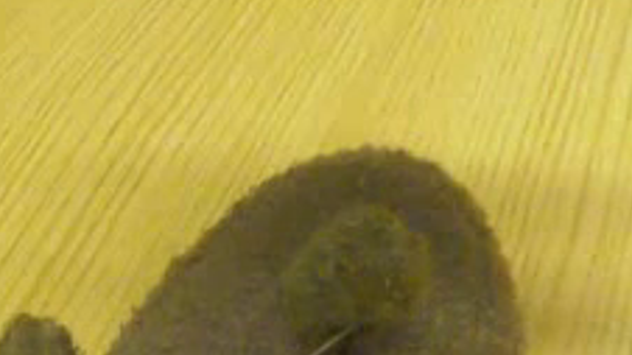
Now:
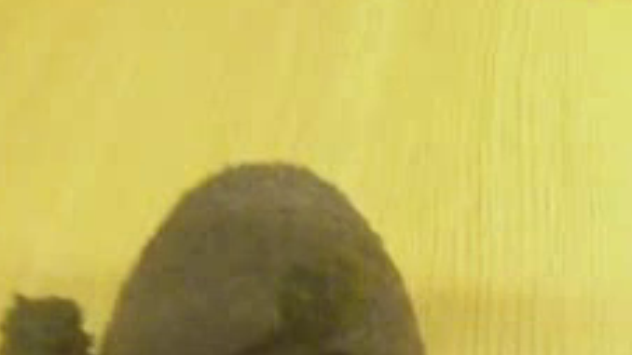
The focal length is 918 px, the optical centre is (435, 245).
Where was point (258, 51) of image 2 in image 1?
out of view
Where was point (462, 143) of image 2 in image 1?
out of view
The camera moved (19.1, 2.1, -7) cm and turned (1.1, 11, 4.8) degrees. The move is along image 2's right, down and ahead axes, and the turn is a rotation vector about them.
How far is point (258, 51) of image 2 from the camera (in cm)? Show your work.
Match in image 1: out of view, so can't triangulate
Depth ~ 36.9 cm
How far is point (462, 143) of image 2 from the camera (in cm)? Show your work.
Match in image 1: out of view, so can't triangulate
Depth ~ 33.4 cm
